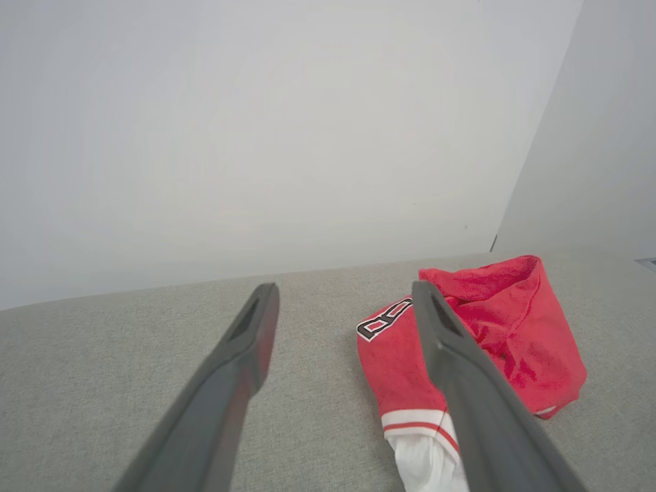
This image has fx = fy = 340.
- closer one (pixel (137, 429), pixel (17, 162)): Pixel (137, 429).
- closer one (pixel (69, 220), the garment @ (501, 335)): The garment @ (501, 335).
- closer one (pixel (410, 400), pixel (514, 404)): Pixel (514, 404).
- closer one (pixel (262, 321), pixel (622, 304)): Pixel (262, 321).
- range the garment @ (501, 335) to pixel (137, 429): 0.30 m.
